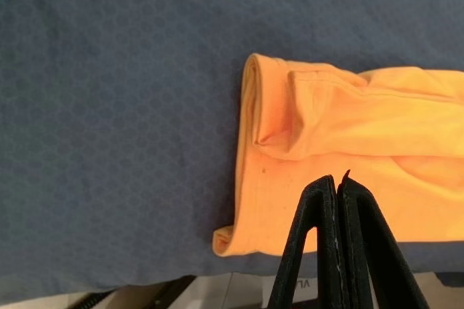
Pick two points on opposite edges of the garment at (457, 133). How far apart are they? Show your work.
Real size ≈ 14.2 cm
Edges: (449, 240), (463, 72)
Apparent size = √((463 - 449)² + (240 - 72)²) = 169 px
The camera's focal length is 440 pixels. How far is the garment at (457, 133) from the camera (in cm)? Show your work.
Distance from the camera = focal length × real size / apparent size = 440 × 14.2 / 169 = 37.0 cm
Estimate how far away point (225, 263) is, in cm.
31.9
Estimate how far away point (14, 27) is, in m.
0.210
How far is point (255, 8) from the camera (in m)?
0.266
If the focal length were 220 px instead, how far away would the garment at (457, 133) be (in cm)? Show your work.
Distance from the camera = focal length × real size / apparent size = 220 × 14.2 / 169 = 18.5 cm
